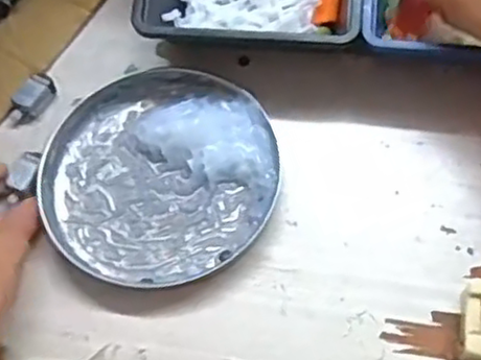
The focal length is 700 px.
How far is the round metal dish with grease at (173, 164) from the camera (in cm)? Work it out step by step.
Edge pixels: (35, 180), (280, 180)
Real size: about 15.4 cm
Size in pixels = 280 - 35 = 245 px
Depth = focal length * real size / size in pixels = 700 * 15.4 / 245 = 44.0 cm
